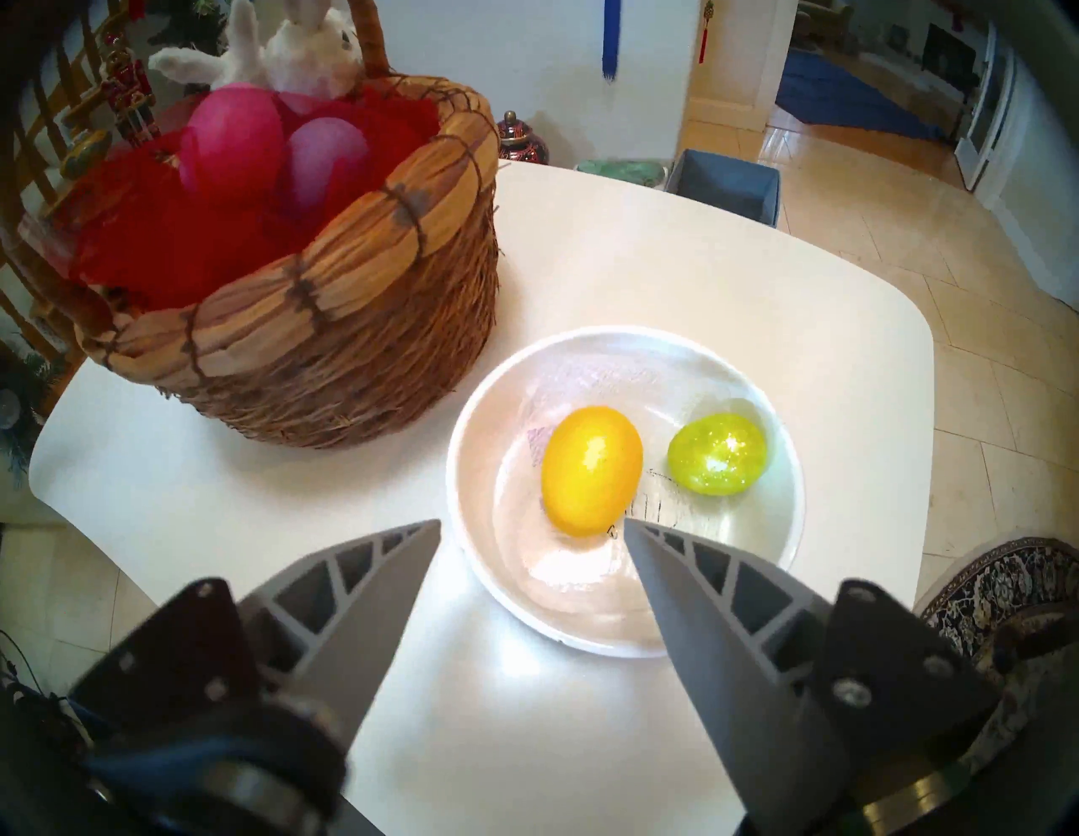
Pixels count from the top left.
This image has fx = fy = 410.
Query: The purple egg at pixel x=323, y=143 is the target. Which way does the blue box at pixel x=739, y=187 have to move in the image to reach it, right or left?
[A] left
[B] right
Result: A
Query: For the white bowl at pixel x=571, y=588, the stationary target, which direction must the blue box at pixel x=739, y=187 be moved horizontally in the image?
[A] right
[B] left
Result: B
Query: compared to the yellow egg at pixel x=593, y=457, is the blue box at pixel x=739, y=187 farther from or closer to the camera?
[A] farther
[B] closer
Result: A
Query: Is the yellow egg at pixel x=593, y=457 too wide to be grasped by fingers that can open only to 5 centimetres?
[A] No
[B] Yes
Result: A
Query: Hey, the place where the yellow egg at pixel x=593, y=457 is: how would the purple egg at pixel x=323, y=143 have to move to get there, in the camera's left/right, up/down and forward/back?
[A] 10.9 centimetres to the right, 12.7 centimetres down and 0.9 centimetres forward
[B] 10.9 centimetres to the left, 12.7 centimetres up and 0.9 centimetres forward
[C] 10.9 centimetres to the left, 12.7 centimetres down and 0.9 centimetres forward
[D] 10.9 centimetres to the right, 12.7 centimetres up and 0.9 centimetres forward
Result: A
